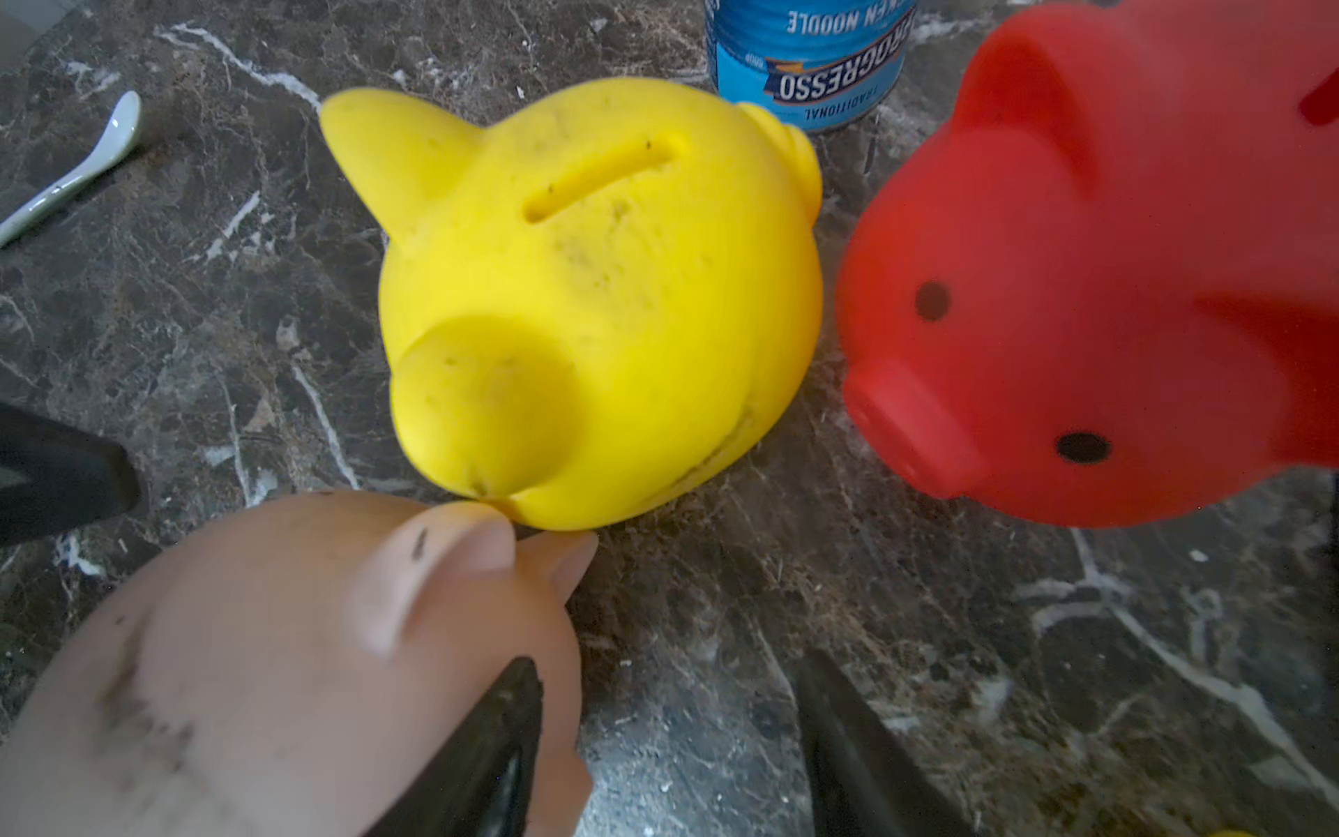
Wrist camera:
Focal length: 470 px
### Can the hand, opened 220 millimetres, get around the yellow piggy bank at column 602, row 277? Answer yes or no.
yes

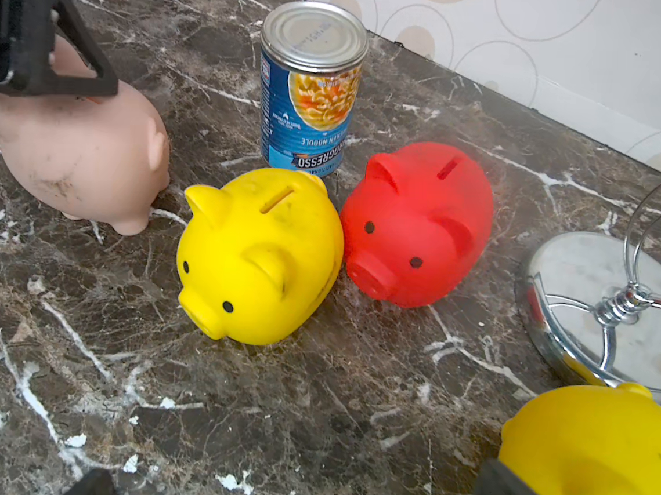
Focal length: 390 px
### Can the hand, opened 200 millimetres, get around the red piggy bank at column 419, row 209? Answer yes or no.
yes

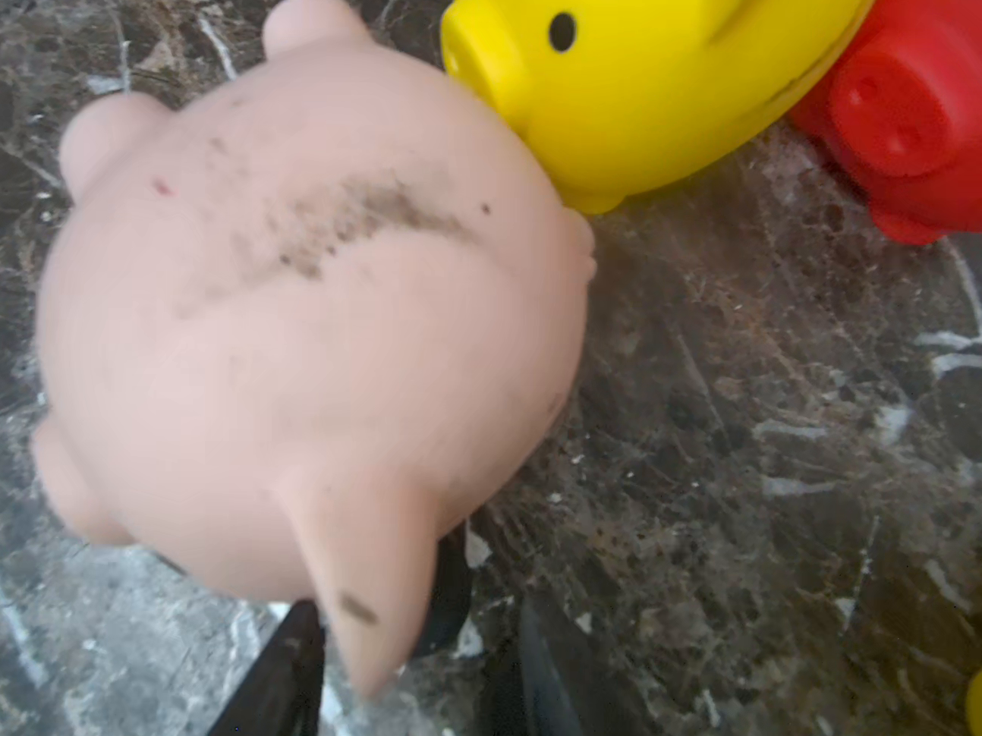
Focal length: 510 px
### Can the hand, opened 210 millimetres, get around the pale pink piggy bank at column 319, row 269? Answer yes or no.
yes

